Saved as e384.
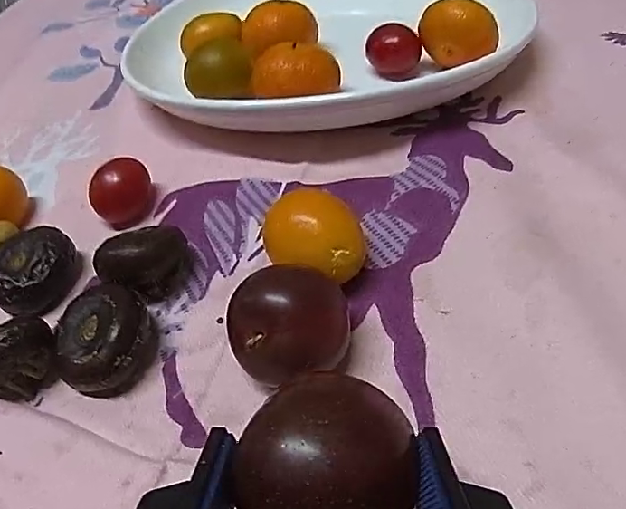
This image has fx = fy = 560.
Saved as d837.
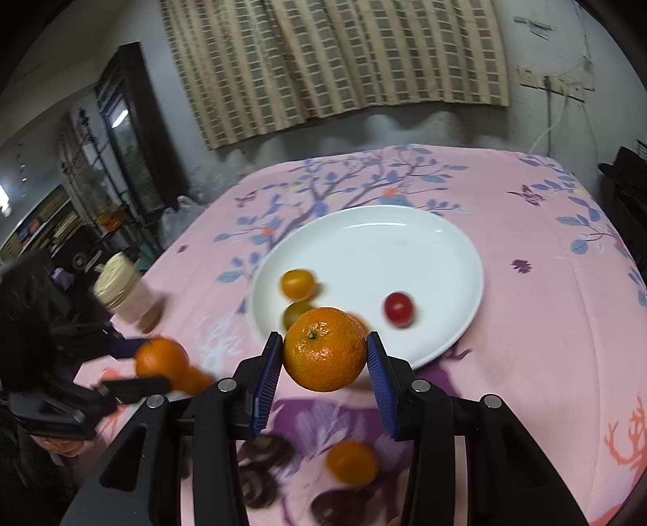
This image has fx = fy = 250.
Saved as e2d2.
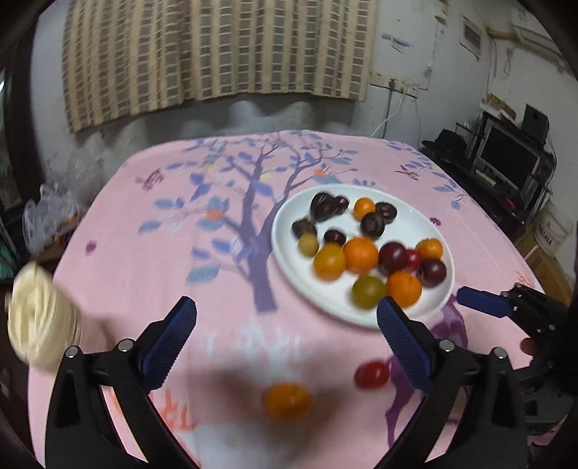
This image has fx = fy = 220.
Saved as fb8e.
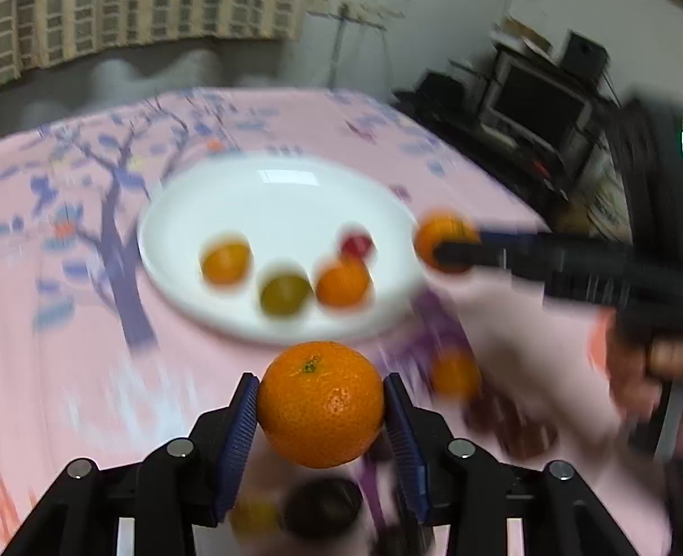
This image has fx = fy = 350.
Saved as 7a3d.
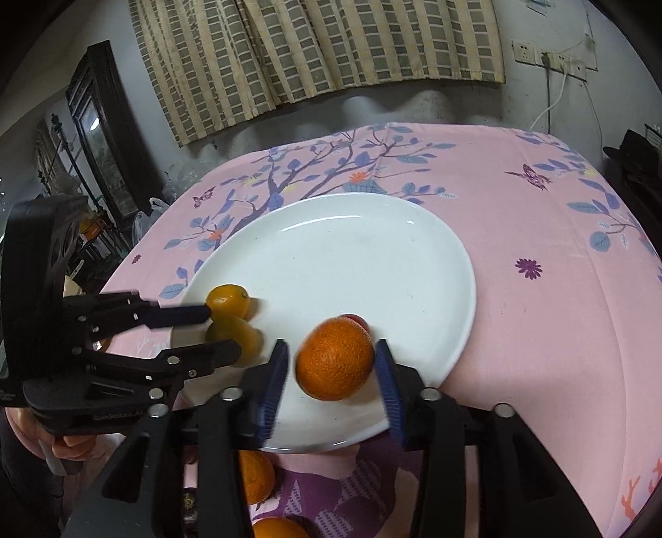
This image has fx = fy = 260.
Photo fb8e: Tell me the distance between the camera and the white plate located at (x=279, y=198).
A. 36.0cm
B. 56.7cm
A. 36.0cm
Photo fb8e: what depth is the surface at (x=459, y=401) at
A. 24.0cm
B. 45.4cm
A. 24.0cm
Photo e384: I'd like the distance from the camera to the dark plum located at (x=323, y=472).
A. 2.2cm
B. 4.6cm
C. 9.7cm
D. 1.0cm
C. 9.7cm
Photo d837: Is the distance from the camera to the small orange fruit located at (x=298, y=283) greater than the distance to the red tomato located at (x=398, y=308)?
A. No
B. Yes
B. Yes
